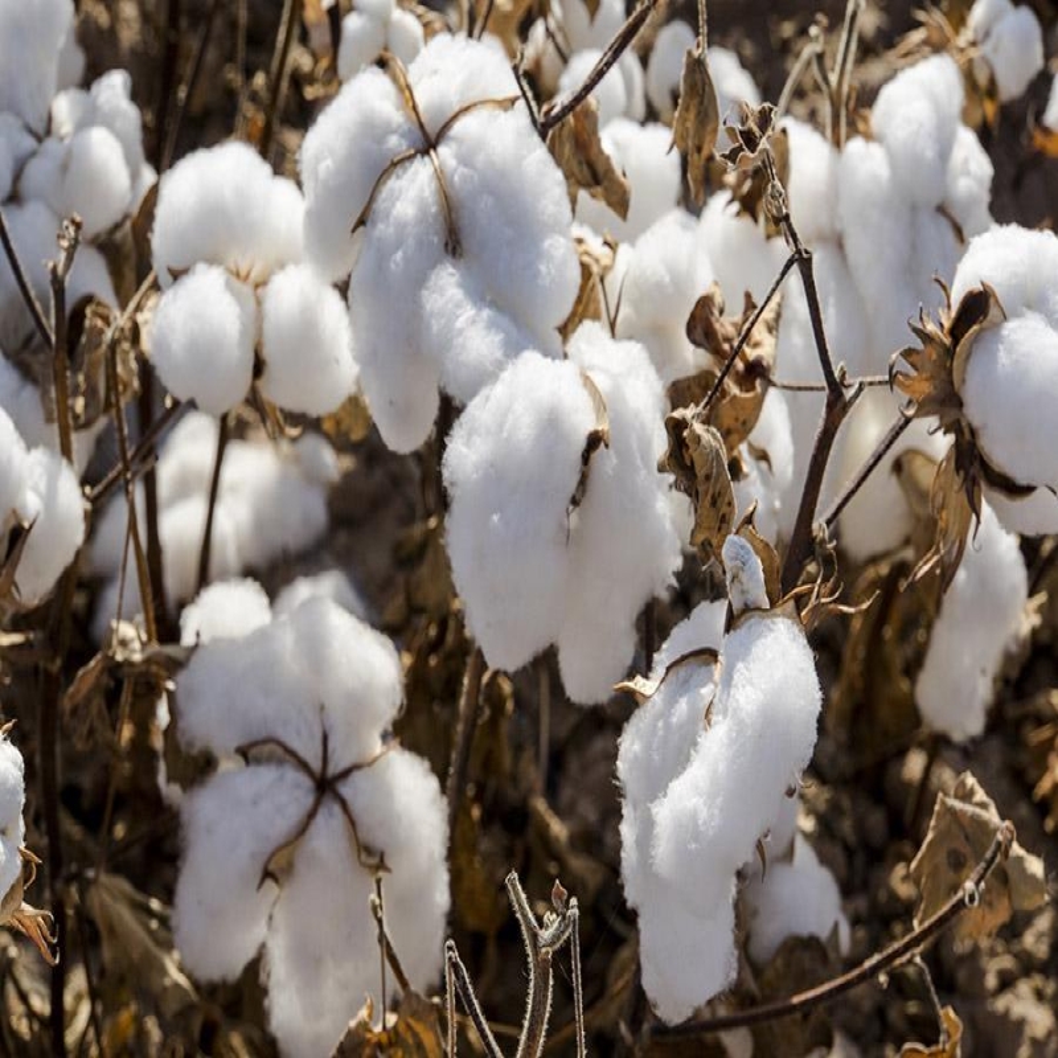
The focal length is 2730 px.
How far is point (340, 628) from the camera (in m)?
0.603
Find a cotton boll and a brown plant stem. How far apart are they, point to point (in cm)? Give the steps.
Cotton boll: at (515, 504), depth ≈ 51.9 cm
Brown plant stem: at (862, 970), depth ≈ 54.9 cm
Gap in the image plane ≈ 11.7 cm
Depth gap = 54.9 - 51.9 = 3.0 cm
Straight-line distance = sqrt(gap in the image plane^2 + depth gap^2) = sqrt(11.7^2 + 3.0^2) = 12.1 cm
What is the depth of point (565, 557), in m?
0.528
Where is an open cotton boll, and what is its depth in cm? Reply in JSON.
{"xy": [417, 234], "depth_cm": 55.0}
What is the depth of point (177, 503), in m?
0.770
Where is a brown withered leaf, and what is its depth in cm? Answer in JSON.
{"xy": [963, 854], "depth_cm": 57.9}
